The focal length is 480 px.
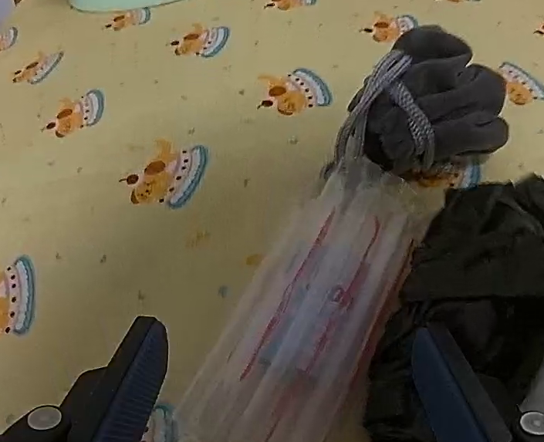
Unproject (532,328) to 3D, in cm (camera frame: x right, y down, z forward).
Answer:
(6.4, 2.7, 10.3)

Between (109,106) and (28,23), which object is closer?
(109,106)

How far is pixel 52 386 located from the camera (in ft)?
0.46

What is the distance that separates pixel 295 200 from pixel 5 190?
0.14 m

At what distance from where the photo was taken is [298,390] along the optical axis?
5.30 inches

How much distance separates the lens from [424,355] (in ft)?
0.34

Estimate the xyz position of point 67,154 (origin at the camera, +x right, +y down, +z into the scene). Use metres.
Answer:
(-0.100, -0.032, 0.216)

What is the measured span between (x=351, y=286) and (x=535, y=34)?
223 millimetres

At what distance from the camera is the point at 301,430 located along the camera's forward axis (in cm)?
12.7

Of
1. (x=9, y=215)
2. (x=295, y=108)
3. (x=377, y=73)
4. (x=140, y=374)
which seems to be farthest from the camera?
(x=295, y=108)

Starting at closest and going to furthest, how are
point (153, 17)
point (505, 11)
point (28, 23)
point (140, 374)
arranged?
point (140, 374)
point (505, 11)
point (153, 17)
point (28, 23)

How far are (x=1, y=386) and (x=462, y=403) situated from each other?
0.481 ft

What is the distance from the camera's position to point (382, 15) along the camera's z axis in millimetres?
276

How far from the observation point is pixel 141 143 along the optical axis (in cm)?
21.5

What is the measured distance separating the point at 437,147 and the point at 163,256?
10.8 cm

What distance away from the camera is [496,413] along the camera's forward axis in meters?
0.07

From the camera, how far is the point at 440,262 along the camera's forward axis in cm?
12.4

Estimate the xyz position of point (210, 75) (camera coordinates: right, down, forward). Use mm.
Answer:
(-34, -78, 247)

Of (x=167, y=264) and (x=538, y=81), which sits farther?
(x=538, y=81)

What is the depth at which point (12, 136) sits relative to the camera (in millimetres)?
232

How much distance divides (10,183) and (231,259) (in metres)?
0.12

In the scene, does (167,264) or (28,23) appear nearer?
(167,264)

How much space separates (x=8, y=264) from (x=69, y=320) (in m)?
0.04
